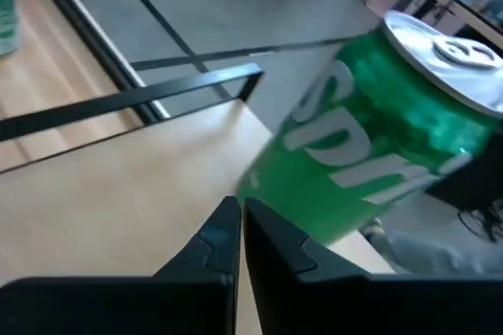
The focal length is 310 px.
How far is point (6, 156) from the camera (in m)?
0.307
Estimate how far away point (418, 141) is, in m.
0.112
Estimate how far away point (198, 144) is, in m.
0.211
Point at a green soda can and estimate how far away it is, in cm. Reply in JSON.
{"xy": [390, 122], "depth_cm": 11.3}
